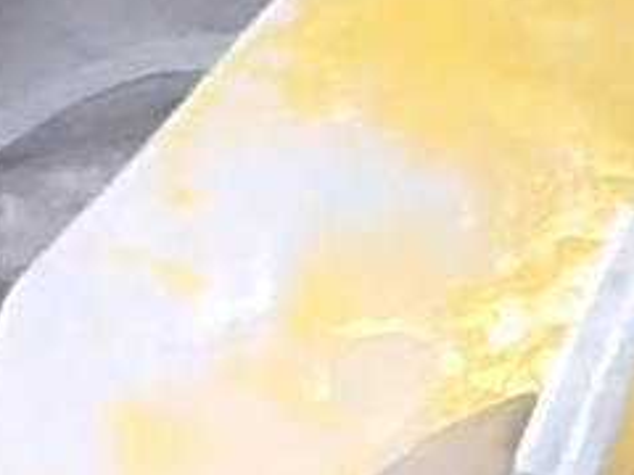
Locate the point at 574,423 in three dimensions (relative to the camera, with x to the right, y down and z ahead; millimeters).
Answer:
(63, 46, 505)

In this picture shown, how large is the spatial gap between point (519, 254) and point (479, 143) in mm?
61

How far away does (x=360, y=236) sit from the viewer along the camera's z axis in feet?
2.307

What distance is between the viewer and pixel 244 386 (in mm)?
652

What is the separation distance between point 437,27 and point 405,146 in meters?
0.089

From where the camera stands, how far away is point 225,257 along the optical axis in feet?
2.275

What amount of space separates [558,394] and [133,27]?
48.65 inches

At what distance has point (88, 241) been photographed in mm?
696

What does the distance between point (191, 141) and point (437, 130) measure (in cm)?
9.5

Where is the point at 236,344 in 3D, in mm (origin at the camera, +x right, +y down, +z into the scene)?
(-27, 35, 666)

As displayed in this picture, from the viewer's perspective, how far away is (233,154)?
0.725m

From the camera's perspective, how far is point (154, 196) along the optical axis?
707 mm

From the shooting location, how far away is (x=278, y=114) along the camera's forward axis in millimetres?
739

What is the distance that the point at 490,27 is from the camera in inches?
31.84

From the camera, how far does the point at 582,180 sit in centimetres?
72.0

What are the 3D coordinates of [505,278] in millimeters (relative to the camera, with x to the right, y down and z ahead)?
(64, 14, 686)

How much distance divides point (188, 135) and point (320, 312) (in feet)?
0.308
